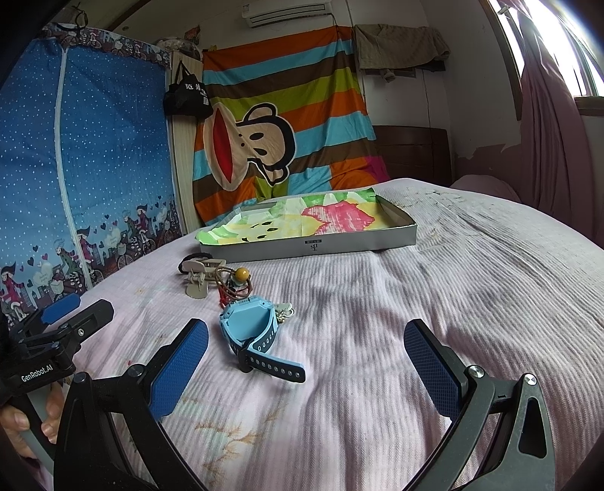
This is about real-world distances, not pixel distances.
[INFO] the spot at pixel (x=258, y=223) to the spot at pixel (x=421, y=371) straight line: 473 mm
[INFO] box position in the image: (x=321, y=242)
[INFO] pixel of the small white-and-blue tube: not found
